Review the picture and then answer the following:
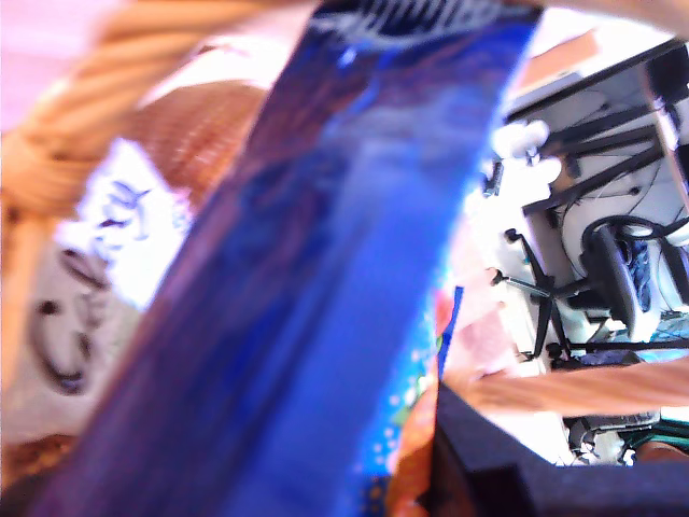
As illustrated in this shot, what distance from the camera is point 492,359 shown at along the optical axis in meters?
0.512

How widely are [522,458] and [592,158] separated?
9.137ft

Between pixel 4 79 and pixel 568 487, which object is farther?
pixel 4 79

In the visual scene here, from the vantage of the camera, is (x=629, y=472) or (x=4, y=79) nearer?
(x=629, y=472)

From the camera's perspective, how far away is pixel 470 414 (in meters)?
0.096

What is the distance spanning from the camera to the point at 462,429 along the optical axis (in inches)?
3.53

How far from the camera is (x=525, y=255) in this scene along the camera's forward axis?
2.289 meters

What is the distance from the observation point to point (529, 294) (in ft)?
7.317

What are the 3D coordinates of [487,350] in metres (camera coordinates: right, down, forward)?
(0.140, 0.089, 0.506)

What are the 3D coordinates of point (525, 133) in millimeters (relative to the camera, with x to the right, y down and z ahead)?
(618, -466, 1737)

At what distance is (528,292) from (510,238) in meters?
0.259

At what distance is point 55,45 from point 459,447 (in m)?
0.276

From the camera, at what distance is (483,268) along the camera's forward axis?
550 millimetres

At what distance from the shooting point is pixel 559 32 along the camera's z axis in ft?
1.637

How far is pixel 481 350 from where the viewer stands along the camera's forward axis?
1.635 feet

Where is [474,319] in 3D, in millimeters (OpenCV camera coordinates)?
(126, 57, 503)

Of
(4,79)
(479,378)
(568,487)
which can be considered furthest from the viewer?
(479,378)

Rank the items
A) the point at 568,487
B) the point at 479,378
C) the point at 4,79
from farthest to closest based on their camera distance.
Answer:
1. the point at 479,378
2. the point at 4,79
3. the point at 568,487

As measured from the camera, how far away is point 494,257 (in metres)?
2.117

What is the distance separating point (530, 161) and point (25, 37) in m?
1.717

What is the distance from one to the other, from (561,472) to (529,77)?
1.764 ft

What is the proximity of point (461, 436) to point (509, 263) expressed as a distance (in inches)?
87.34
